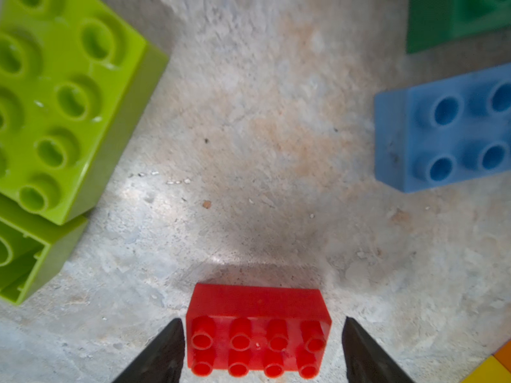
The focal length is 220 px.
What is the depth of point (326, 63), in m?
0.08
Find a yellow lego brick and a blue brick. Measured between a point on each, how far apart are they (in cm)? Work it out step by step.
Yellow lego brick: pixel (489, 371), depth ≈ 13.4 cm
Blue brick: pixel (487, 122), depth ≈ 7.0 cm
Offset across the image ≈ 14.0 cm
Depth offset = 13.4 - 7.0 = 6.4 cm
Straight-line distance = sqrt(offset across the image^2 + depth offset^2) = sqrt(14.0^2 + 6.4^2) = 15.4 cm
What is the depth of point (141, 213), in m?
0.10
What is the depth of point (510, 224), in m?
0.10
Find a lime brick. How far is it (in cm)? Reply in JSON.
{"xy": [73, 71], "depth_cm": 6.1}
